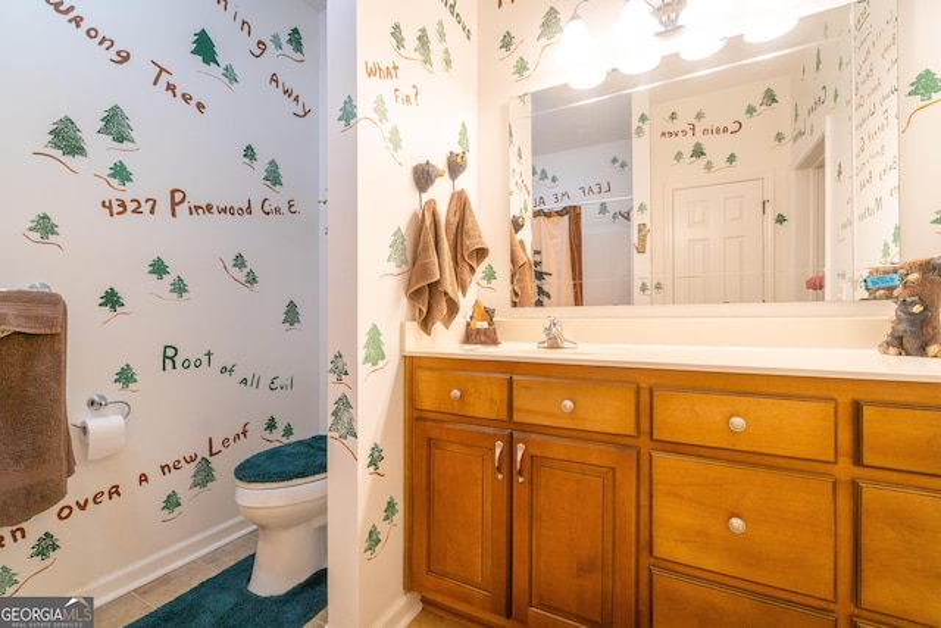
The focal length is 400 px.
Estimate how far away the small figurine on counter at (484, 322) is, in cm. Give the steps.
Edges: (479, 299), (479, 345)
Physical size ≈ 19.3 cm
Apparent size = 345 - 299 = 46 px
Distance = focal length · physical size / apparent size = 400 · 19.3 / 46 = 167.8 cm
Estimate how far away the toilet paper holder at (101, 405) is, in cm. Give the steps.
Edges: (71, 424), (131, 405)
Physical size ≈ 23.3 cm
Apparent size = √((131 - 71)² + (424 - 405)²) = 63 px
Distance = focal length · physical size / apparent size = 400 · 23.3 / 63 = 147.9 cm
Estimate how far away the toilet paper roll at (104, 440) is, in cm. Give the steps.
Edges: (104, 416), (104, 458)
Physical size ≈ 15.3 cm
Apparent size = 458 - 416 = 42 px
Distance = focal length · physical size / apparent size = 400 · 15.3 / 42 = 145.7 cm
